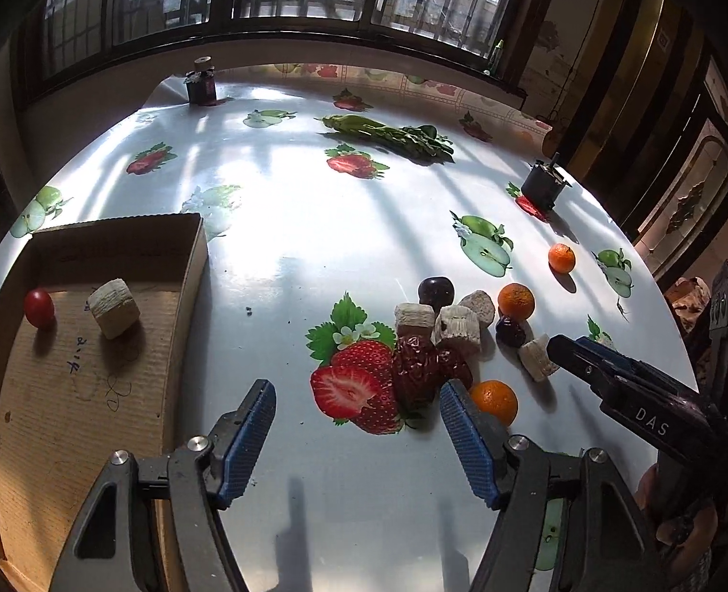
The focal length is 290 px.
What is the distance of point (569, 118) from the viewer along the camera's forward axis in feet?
3.220

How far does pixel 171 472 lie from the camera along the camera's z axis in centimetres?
5.8

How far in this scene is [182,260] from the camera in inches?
7.49

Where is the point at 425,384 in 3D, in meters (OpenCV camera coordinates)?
(0.034, 0.049, 0.155)

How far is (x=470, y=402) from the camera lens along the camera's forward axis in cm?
9.5

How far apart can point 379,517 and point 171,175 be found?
366 millimetres

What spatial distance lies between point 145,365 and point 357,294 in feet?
0.502

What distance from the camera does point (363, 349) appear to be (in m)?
0.184

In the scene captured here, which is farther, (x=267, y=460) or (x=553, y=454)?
(x=267, y=460)

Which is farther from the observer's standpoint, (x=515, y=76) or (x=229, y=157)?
(x=515, y=76)

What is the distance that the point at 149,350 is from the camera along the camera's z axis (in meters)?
0.147

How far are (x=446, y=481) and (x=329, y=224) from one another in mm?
215

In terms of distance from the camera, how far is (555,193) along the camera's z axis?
358 millimetres

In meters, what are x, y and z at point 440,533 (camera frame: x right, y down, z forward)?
(0.044, 0.133, 0.121)

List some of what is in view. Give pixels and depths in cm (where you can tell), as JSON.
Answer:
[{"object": "cardboard box", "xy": [187, 275], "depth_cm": 14.6}, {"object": "cherry tomato", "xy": [39, 307]}, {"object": "dark plum", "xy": [436, 290], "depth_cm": 20.2}]

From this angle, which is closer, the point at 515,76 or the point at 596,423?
the point at 596,423

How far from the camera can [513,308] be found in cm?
21.3

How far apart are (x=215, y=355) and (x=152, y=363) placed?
4.3cm
